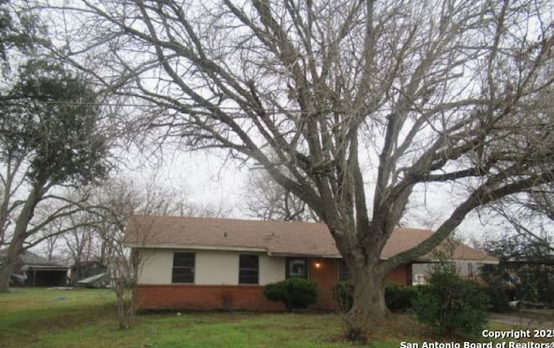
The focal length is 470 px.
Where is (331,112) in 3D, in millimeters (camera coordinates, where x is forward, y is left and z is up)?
(9193, -1076, 1214)

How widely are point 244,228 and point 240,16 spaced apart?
42.7 feet

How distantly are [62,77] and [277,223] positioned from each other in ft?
48.7

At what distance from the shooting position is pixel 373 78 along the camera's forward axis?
8.17 meters

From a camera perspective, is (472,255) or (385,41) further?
(472,255)

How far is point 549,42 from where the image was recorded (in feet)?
25.9

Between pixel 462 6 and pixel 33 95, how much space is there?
35.2ft

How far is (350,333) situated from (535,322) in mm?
9284

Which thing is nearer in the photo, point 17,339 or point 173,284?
point 17,339

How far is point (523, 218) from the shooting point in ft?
57.4

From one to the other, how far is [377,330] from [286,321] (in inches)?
155

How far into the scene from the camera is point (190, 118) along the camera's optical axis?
1340 cm

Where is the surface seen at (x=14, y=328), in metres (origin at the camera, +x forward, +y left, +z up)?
(15.17, 8.52, -5.00)

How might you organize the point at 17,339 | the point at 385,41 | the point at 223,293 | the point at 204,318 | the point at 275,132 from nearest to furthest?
the point at 385,41
the point at 275,132
the point at 17,339
the point at 204,318
the point at 223,293

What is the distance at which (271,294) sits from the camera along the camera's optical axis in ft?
63.7

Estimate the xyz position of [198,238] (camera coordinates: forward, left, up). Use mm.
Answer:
(20429, 3428, -2813)

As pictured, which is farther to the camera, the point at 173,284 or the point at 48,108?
the point at 173,284

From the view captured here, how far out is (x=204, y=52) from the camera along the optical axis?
1224cm

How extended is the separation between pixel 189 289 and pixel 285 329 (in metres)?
7.51

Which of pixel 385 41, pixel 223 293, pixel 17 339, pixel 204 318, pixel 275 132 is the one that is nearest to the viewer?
pixel 385 41

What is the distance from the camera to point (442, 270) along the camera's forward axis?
1277cm

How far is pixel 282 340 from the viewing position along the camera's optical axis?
1152 cm

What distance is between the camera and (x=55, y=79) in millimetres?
12480
